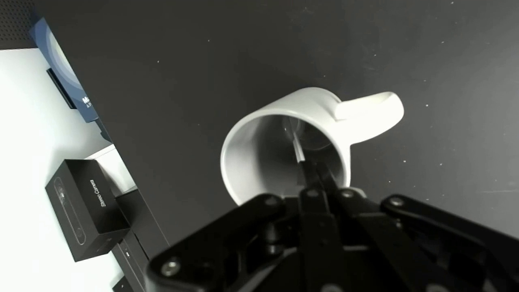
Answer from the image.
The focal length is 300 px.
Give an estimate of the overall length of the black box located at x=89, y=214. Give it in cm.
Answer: 22.8 centimeters.
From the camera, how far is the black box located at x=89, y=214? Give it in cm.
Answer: 61.6 centimeters.
